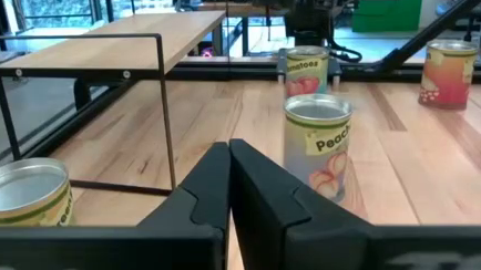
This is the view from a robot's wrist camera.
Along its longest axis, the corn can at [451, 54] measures 105 millimeters.
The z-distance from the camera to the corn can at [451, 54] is 535 millimeters.
